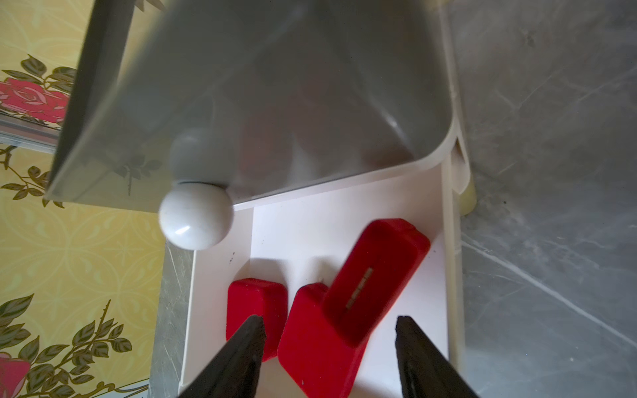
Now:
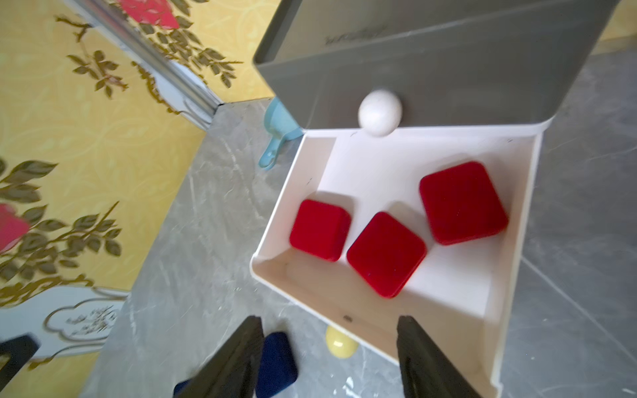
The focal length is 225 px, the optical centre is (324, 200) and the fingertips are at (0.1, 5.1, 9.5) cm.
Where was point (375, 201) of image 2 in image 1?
[306, 260]
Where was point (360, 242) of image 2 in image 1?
[287, 338]
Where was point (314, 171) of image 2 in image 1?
[234, 245]
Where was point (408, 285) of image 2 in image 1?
[358, 378]
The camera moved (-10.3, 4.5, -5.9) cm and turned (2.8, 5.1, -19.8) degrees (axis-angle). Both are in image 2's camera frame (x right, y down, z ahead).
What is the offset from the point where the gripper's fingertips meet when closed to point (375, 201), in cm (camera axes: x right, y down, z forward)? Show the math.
Same point in image 1: (306, 260)
Lens distortion: small
Corrected for the turn = (306, 260) rotated by (-2.8, -5.1, 19.8) degrees = (264, 259)
Parallax in x = 264 - 375 = -111 px
Pixels from centre = 264 - 324 = -60 px
Depth = (focal length * move right - pixels from centre * move ahead) / parallax = (225 * (-10.3) - (-60) * (-5.9)) / (-111) = (-2317.5 - 354) / (-111) = -2671.5 / (-111) = 24.1 cm
Right of the camera = (x - centre x) * depth / focal length = (375 - 324) * 24.1 / 225 = 5.5 cm
Down from the camera = (y - centre y) * depth / focal length = (201 - 200) * 24.1 / 225 = 0.1 cm
From the fingertips = (right, down, depth) - fingertips = (5.5, 0.1, 24.1) - (0.1, 5.1, 9.5) = (5.4, -5.0, 14.6) cm
Between the fingers? no
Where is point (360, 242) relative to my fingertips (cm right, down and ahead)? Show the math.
Same point in image 1: (287, 338)
Lens distortion: small
Corrected for the turn = (287, 338) rotated by (-2.8, -5.1, 19.8) degrees = (215, 332)
Parallax in x = 215 - 360 = -145 px
Pixels from centre = 215 - 324 = -109 px
Depth = (focal length * move right - pixels from centre * move ahead) / parallax = (225 * (-10.3) - (-109) * (-5.9)) / (-145) = (-2317.5 - 643.1) / (-145) = -2960.6 / (-145) = 20.4 cm
Right of the camera ~ 3.3 cm
Down from the camera ~ 3.6 cm
From the fingertips = (right, down, depth) - fingertips = (3.3, 3.6, 20.4) - (0.1, 5.1, 9.5) = (3.2, -1.5, 10.9) cm
Between the fingers? no
